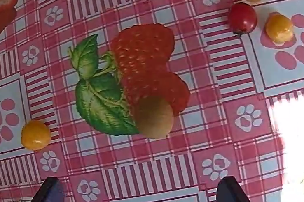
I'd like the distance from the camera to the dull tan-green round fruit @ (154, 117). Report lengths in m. Its depth is about 0.155 meters.
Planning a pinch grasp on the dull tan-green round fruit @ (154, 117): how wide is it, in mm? I'd estimate 24 millimeters.
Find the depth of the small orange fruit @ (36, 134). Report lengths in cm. The depth is 18.1 centimeters.
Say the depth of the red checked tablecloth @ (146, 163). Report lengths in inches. Somewhere near 6.9 inches.
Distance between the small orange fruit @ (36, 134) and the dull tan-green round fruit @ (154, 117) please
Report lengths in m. approx 0.092 meters
